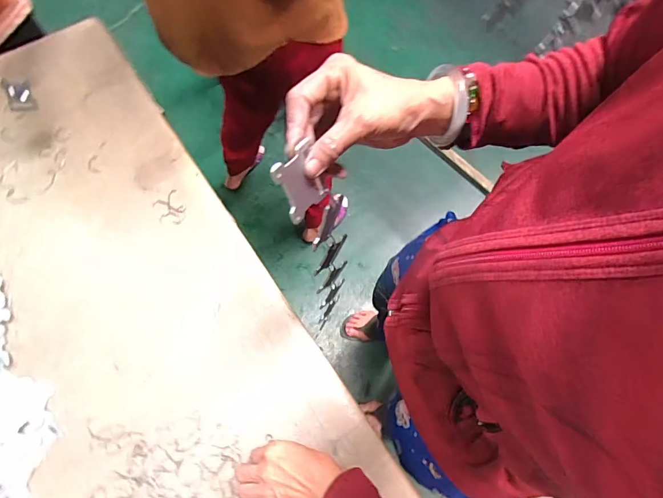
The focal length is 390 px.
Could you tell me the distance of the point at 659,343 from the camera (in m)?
0.171

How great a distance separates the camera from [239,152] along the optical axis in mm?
1310

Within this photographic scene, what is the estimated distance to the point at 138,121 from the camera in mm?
668

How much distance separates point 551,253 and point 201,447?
18.40 inches

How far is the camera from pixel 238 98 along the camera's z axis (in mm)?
1068

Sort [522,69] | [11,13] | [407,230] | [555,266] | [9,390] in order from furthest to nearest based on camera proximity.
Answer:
1. [407,230]
2. [11,13]
3. [9,390]
4. [522,69]
5. [555,266]

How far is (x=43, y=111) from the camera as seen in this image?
26.37 inches

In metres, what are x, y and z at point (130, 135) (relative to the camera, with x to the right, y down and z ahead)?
(-0.340, -0.193, 0.660)

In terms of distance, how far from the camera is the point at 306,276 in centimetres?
137.3

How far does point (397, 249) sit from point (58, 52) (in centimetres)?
110.5

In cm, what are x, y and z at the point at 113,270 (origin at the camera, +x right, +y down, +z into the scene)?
(-32.5, 3.2, 58.3)

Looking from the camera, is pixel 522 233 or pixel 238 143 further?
pixel 238 143

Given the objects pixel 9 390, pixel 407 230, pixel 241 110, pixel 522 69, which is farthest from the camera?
pixel 407 230

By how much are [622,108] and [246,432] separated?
0.500 metres

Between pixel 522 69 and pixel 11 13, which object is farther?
pixel 11 13

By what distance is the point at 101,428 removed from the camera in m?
0.501

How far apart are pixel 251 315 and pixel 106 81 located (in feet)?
1.664

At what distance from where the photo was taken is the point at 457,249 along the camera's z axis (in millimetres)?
281

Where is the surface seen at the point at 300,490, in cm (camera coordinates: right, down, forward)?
(-3.2, 24.6, 39.7)

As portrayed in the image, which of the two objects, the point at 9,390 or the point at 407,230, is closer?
the point at 9,390

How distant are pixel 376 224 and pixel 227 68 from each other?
2.792 feet

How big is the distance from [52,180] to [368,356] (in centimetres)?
97.2

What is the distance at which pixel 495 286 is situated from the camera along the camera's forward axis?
24.8cm
